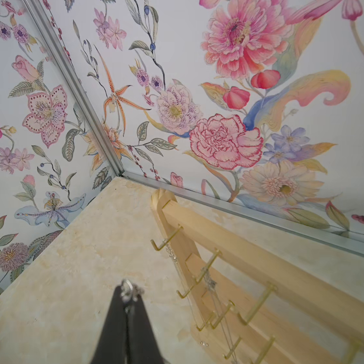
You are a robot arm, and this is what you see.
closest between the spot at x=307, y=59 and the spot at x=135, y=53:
spot at x=307, y=59
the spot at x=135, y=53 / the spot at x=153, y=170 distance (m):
0.338
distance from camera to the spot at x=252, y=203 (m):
0.554
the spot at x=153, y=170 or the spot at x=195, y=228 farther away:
spot at x=153, y=170
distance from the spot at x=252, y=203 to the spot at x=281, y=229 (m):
0.075
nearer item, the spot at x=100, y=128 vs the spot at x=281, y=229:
spot at x=281, y=229
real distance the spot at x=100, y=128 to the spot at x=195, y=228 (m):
0.633
